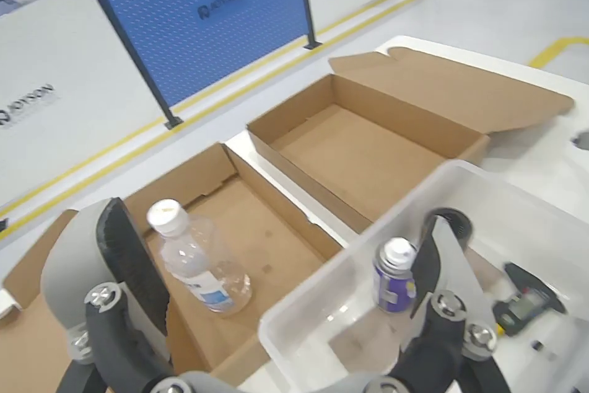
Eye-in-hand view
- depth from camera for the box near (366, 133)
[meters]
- The box near (366, 133) sits about 0.544 m away.
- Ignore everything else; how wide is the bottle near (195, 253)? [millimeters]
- 60 mm
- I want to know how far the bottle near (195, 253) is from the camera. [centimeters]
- It's about 28.7 cm away.
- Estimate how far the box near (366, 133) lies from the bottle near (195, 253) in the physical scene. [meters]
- That's roughly 0.394 m.
